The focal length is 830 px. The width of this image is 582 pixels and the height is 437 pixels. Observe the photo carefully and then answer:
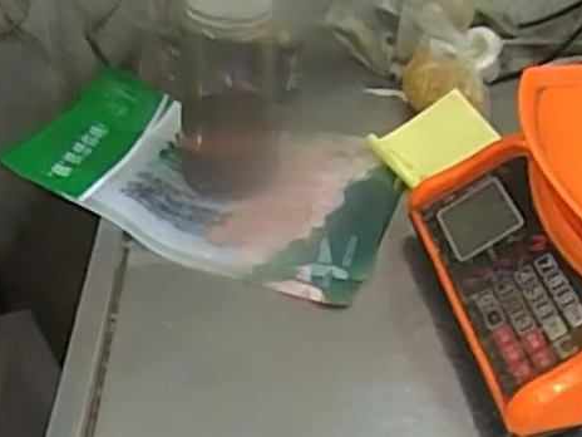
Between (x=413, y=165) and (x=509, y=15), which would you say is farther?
(x=509, y=15)

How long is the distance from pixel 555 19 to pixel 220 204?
48.4 centimetres

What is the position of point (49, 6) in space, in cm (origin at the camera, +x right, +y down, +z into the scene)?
(-26.7, -23.4, 92.9)

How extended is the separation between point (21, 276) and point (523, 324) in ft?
2.73

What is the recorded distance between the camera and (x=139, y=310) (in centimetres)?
62.5

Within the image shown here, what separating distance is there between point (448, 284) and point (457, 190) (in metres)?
0.08

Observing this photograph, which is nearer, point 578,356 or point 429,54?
point 578,356

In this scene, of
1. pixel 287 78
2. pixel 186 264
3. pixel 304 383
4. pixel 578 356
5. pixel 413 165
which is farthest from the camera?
pixel 287 78

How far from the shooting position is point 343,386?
551 millimetres

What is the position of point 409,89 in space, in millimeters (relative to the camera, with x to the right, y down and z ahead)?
(117, -127, 817)

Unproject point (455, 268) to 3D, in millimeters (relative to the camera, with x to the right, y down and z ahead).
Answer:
(120, 36, 602)

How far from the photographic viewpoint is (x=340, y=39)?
0.89 m

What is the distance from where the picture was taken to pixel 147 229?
0.67 m

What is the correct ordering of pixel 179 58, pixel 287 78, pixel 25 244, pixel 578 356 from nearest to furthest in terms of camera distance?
pixel 578 356 < pixel 287 78 < pixel 179 58 < pixel 25 244

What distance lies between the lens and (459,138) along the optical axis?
2.436ft

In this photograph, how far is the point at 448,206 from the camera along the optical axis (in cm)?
63.9

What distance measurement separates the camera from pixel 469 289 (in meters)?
0.58

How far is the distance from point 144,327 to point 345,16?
0.46 meters

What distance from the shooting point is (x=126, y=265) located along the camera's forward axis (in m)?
0.65

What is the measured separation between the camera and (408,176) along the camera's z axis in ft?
2.48

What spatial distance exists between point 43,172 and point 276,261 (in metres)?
0.20

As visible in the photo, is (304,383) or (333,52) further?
(333,52)

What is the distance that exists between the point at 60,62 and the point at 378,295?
546 millimetres
